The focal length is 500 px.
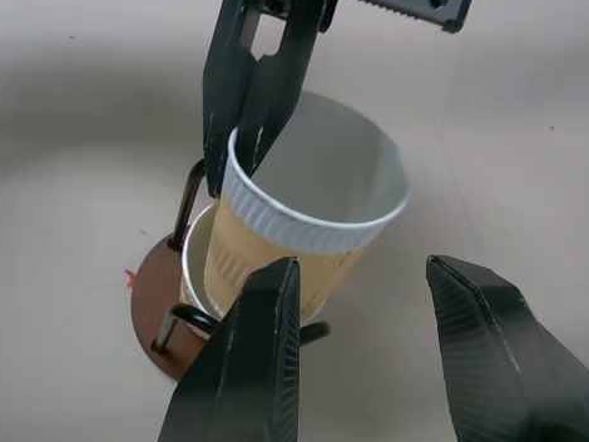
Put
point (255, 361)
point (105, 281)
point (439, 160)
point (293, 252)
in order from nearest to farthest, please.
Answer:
point (255, 361)
point (293, 252)
point (105, 281)
point (439, 160)

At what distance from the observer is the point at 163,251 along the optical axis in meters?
0.30

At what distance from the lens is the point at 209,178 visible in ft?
0.56

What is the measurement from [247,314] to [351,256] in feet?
0.36

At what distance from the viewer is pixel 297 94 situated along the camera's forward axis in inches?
6.60

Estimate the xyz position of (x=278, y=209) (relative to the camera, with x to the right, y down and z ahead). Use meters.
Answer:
(-0.005, -0.003, 0.151)

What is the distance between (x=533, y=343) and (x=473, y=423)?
0.02m

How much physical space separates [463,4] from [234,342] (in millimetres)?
134

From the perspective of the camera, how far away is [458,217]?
38.6cm

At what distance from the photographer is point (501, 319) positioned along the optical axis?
0.07 meters

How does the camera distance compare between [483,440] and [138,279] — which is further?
[138,279]

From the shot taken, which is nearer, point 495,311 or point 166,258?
point 495,311

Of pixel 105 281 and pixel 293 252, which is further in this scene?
pixel 105 281

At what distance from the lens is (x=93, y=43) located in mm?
349

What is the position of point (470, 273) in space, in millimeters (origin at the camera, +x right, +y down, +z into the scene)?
(30, 9, 82)

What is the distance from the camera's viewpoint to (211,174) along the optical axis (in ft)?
0.56

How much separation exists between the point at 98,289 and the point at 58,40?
17.9 centimetres

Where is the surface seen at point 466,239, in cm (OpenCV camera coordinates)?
(13.4, 1.5, 37.8)

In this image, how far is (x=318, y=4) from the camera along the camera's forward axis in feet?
0.52

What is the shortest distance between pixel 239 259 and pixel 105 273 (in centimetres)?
14.9

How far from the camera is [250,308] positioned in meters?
0.07

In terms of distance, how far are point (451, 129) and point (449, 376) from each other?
0.37 m

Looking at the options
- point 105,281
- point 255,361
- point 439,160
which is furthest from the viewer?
point 439,160
